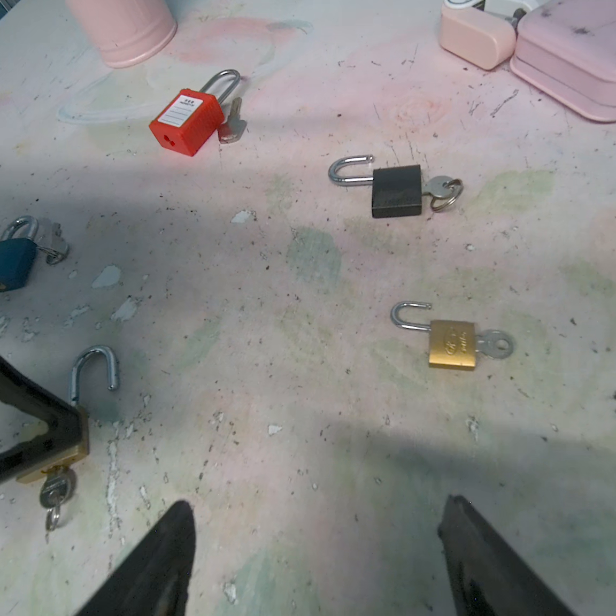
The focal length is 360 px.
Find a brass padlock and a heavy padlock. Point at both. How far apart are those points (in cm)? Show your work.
Brass padlock: pixel (455, 343), depth ≈ 16.5 cm
Heavy padlock: pixel (192, 115), depth ≈ 28.0 cm
Offset in the image plane ≈ 22.2 cm
Depth offset = 28.0 − 16.5 = 11.5 cm
Straight-line distance = √(offset in the image plane² + depth offset²) = √(22.2² + 11.5²) = 25.0 cm
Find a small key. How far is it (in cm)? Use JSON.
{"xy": [231, 131], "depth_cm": 28.9}
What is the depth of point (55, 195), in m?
0.31
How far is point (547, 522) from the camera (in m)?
0.14
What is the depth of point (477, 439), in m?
0.15
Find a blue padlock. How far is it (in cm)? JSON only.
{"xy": [10, 258], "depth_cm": 26.5}
